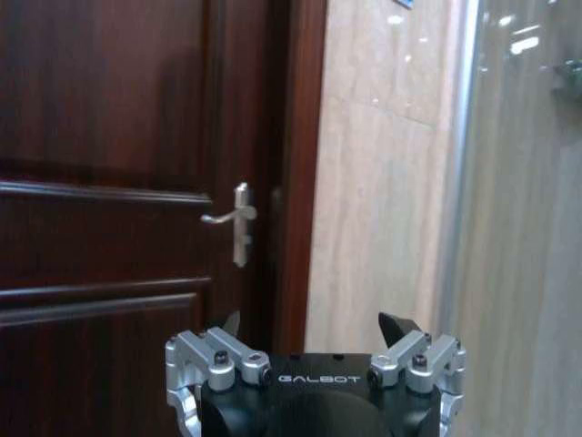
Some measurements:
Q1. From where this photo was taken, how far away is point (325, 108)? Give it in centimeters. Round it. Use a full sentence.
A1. Point (325, 108) is at a depth of 69 cm.

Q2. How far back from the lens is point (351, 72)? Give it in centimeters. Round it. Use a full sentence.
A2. The estimated depth of point (351, 72) from the camera is 72 cm.

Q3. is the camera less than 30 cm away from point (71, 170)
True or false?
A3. false

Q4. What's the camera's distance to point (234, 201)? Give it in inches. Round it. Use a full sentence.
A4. The camera sees point (234, 201) at a depth of 27 in.

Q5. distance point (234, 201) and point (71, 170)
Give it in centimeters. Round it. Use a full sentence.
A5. The distance separating point (234, 201) and point (71, 170) is roughly 31 cm.

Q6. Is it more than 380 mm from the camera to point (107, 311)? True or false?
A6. true

